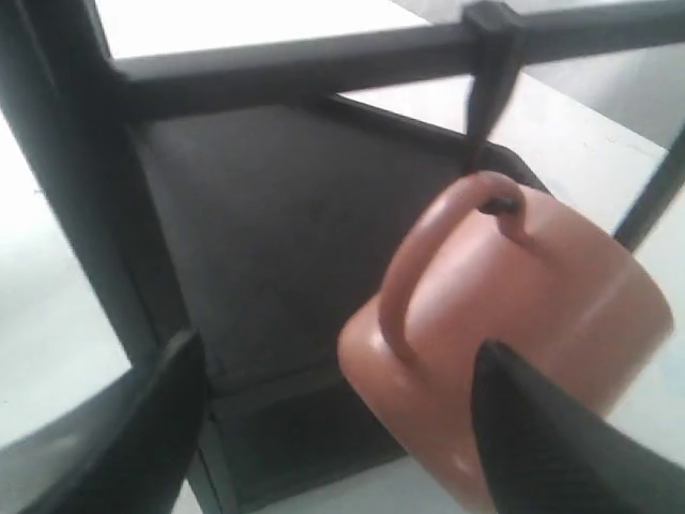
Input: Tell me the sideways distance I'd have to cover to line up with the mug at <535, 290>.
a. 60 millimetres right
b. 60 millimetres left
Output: a.
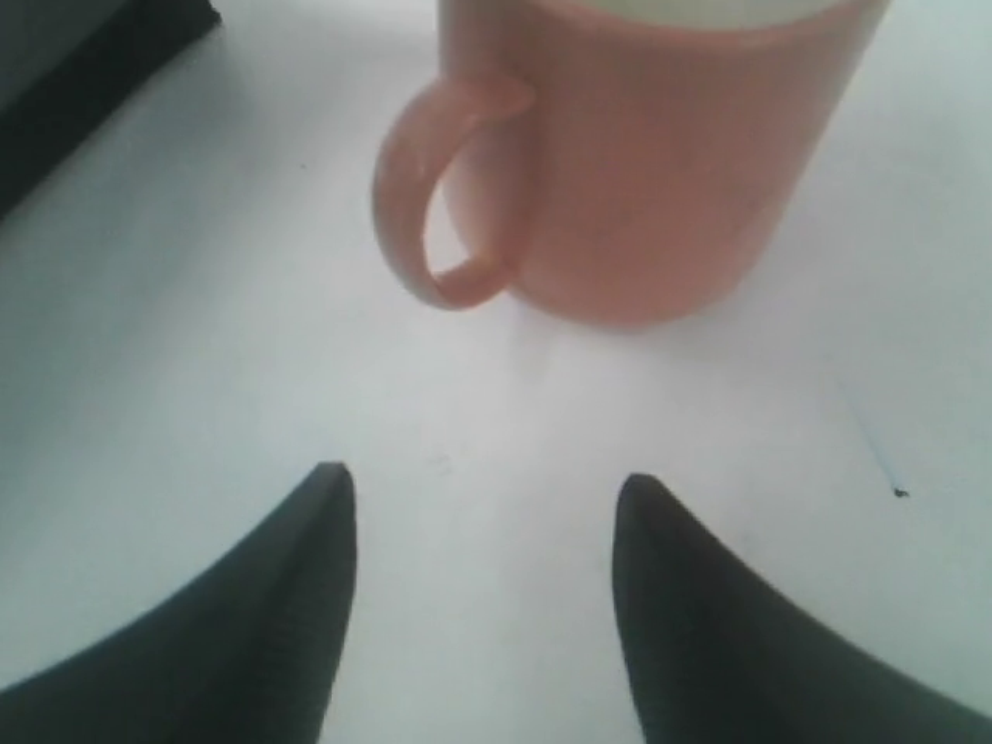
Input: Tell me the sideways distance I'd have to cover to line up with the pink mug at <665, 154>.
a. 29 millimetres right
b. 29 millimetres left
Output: a.
